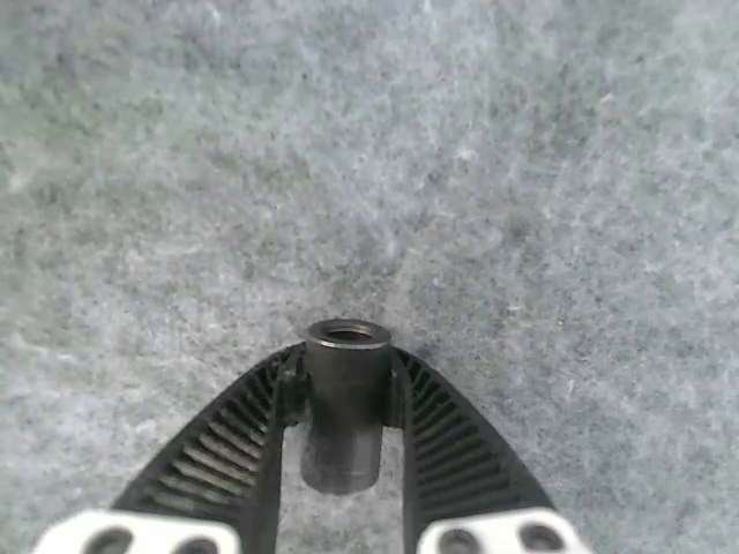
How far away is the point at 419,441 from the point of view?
3.79 inches

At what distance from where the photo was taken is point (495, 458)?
0.090 meters

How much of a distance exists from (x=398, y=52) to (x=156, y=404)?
0.340 ft

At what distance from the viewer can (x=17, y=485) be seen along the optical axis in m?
0.133

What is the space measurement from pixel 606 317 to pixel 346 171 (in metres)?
0.074

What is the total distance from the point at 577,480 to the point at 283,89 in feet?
0.405

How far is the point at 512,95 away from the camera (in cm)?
12.3

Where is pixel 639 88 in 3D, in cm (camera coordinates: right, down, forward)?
(6.5, -4.4, 12.4)

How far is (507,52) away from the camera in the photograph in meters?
0.122

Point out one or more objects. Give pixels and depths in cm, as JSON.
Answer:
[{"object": "sleeve", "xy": [344, 417], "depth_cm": 11.2}]

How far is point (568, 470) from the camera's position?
137 millimetres

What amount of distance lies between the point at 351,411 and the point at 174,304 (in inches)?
2.02

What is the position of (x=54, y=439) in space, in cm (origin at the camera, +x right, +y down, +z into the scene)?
(-7.8, 4.2, 13.2)

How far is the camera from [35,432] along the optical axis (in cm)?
13.2

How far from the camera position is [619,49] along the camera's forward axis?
12.3 centimetres
